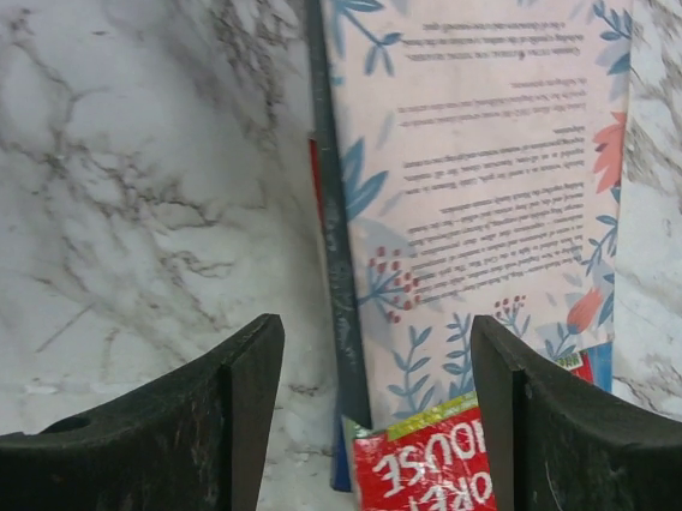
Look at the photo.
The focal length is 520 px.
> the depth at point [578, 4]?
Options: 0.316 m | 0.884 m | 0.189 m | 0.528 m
0.189 m
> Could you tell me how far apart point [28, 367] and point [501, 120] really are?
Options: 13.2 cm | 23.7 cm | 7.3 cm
23.7 cm
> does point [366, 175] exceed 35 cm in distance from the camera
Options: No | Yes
No
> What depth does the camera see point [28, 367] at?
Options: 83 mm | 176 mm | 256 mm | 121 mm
256 mm
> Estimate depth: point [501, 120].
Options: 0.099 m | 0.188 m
0.188 m
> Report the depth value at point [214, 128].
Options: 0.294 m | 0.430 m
0.294 m
